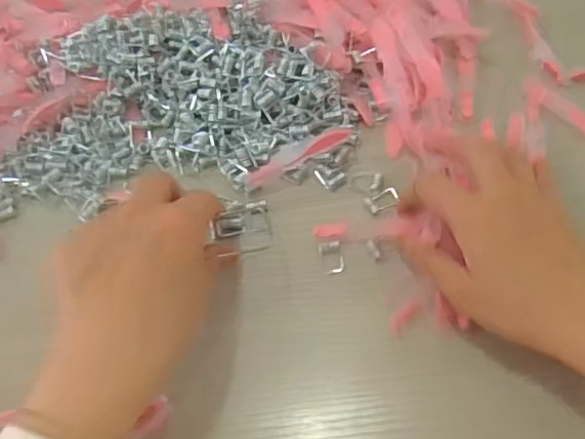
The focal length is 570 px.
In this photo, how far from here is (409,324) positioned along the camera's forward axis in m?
0.335

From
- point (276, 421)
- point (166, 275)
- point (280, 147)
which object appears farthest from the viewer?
point (280, 147)

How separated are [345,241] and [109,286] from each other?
155 mm

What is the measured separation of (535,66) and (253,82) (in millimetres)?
217

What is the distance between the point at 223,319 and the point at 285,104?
17.1 cm

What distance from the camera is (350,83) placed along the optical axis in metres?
0.451

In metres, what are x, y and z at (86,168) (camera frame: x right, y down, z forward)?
(-0.150, -0.036, 0.437)

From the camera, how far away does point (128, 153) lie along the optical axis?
44.2cm

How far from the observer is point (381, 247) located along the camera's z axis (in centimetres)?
36.7

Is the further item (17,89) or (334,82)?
(17,89)

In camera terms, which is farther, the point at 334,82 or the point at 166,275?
the point at 334,82

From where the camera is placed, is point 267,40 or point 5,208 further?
point 267,40

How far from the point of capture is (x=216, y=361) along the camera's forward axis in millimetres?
342

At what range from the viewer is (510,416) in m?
0.302

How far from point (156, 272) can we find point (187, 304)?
0.92 inches

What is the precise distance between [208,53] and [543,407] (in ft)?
1.141

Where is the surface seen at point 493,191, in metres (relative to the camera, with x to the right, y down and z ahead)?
(0.112, -0.016, 0.315)

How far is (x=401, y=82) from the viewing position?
0.420 meters

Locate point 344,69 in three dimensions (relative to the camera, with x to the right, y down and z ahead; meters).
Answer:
(0.040, -0.113, 0.442)

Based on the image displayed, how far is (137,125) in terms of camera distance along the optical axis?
1.490 feet

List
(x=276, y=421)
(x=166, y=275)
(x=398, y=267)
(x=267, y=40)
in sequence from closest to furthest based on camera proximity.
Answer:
1. (x=166, y=275)
2. (x=276, y=421)
3. (x=398, y=267)
4. (x=267, y=40)

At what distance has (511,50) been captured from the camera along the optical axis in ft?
1.484

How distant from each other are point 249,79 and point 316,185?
100mm
